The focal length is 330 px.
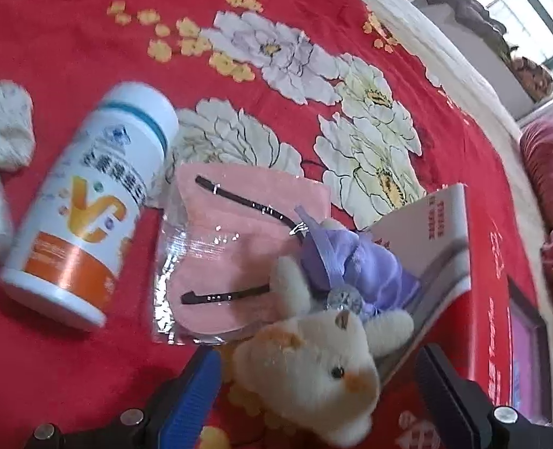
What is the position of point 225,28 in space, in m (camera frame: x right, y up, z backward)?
(-0.056, 0.196, -0.285)

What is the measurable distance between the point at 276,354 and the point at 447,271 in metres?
0.088

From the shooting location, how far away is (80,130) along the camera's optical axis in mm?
123

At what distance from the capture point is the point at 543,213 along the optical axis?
0.739 metres

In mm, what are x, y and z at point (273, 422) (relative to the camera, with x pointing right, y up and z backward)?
(-4, -92, -135)

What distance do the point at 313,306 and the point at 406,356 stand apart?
4.6 cm

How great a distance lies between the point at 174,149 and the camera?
0.599 ft

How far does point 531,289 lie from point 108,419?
0.538 meters

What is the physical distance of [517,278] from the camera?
37.3 cm

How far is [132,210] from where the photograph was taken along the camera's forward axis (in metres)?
0.127

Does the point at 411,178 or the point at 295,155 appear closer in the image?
the point at 295,155

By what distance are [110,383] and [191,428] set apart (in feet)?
0.169

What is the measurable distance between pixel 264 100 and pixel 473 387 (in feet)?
0.768

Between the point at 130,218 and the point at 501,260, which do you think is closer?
the point at 130,218

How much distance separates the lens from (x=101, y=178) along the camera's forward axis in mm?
114

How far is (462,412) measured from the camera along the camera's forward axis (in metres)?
0.066

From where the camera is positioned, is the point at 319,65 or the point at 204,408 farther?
the point at 319,65

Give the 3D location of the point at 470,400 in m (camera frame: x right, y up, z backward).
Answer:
(0.052, -0.047, -0.069)

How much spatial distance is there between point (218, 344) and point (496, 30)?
3062mm

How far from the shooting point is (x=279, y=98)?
0.847ft

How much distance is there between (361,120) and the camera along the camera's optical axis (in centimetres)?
32.4

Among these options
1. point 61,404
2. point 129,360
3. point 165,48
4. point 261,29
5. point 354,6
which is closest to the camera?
point 61,404

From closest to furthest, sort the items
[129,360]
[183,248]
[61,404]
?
[61,404]
[129,360]
[183,248]
